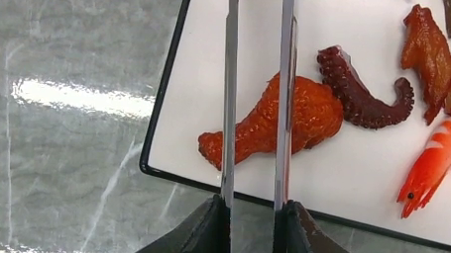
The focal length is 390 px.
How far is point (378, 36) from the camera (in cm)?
21.8
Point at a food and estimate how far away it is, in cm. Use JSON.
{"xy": [365, 111], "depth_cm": 20.2}
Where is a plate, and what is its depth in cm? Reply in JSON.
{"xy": [347, 179], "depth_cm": 21.2}
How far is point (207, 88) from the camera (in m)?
0.192
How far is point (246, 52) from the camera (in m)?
0.199
